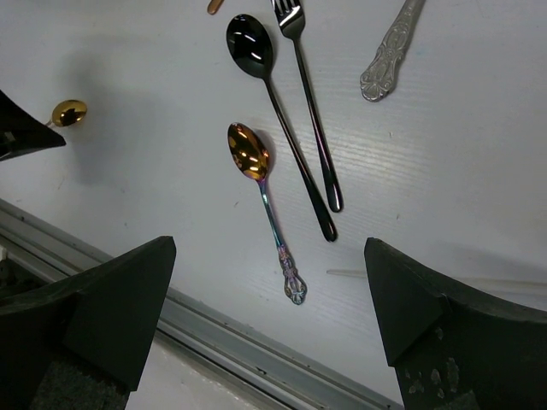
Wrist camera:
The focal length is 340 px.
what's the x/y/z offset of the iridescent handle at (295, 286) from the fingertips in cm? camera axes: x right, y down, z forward [1.8, 5.3, 13.8]
